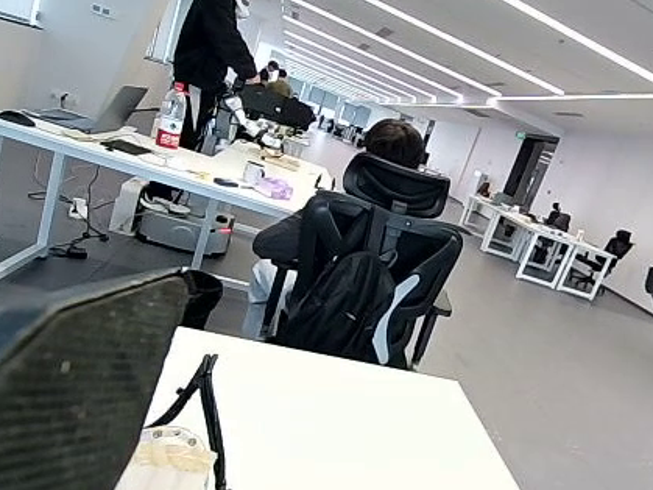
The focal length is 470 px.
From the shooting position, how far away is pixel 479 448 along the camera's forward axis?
750 millimetres

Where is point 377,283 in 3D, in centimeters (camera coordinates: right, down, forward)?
(14.5, 10.7, 132.0)

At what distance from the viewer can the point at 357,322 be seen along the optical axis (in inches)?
52.96

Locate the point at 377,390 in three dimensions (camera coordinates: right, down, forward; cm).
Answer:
(9.2, 26.1, 83.8)

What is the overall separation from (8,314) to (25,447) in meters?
0.016

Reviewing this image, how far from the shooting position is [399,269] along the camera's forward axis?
4.529 ft

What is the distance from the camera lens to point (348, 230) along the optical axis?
132.5cm

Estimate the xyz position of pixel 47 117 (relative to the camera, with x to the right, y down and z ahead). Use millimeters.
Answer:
(-1078, -498, 2103)

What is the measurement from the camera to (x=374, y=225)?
1310mm

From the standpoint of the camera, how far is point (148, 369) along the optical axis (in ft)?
0.288

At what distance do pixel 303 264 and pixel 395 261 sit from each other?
0.864ft

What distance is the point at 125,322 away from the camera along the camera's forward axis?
8.0 centimetres

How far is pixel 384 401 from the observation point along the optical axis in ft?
2.656

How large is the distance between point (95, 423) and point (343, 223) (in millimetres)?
1258

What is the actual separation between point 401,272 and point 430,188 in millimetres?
263

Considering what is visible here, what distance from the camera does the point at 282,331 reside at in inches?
55.66
